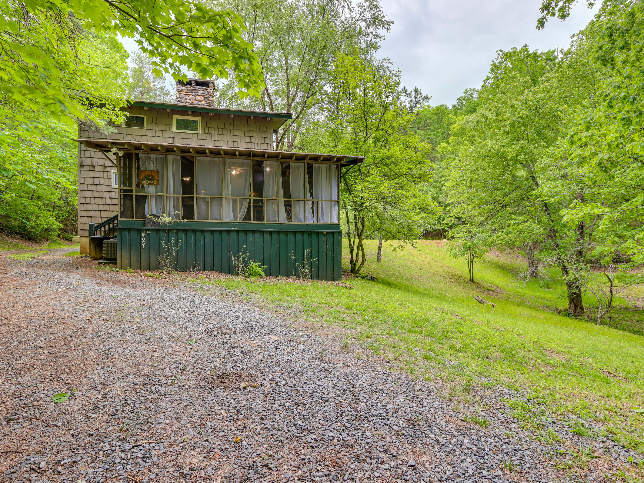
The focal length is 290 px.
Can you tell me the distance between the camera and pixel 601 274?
10897 mm

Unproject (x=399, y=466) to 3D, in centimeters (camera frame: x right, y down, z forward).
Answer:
(54, 155, 198)

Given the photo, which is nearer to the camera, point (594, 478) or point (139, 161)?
point (594, 478)

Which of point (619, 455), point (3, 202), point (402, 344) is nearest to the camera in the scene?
point (619, 455)

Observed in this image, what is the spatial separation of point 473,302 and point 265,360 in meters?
11.3

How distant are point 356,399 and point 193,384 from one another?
62.5 inches

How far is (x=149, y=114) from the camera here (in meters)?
12.4

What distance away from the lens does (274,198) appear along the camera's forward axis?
10.3 metres

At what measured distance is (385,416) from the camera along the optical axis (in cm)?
250

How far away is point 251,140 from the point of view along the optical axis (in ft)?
42.6

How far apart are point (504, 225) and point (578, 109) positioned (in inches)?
190

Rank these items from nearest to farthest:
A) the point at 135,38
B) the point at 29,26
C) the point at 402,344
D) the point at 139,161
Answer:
the point at 135,38 < the point at 402,344 < the point at 29,26 < the point at 139,161

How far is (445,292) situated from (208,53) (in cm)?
1351

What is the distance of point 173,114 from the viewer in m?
12.5

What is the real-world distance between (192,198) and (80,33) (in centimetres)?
488

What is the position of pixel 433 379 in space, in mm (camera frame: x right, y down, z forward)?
(1297, 1591, 3294)

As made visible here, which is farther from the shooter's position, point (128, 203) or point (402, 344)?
point (128, 203)

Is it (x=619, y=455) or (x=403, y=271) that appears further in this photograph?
(x=403, y=271)

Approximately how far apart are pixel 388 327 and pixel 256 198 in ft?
21.9

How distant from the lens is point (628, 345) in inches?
283

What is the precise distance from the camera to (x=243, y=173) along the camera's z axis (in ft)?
33.3

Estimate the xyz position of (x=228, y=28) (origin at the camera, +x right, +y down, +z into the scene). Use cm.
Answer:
(-96, -220, 304)

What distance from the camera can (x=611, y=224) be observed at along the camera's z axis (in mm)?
6871
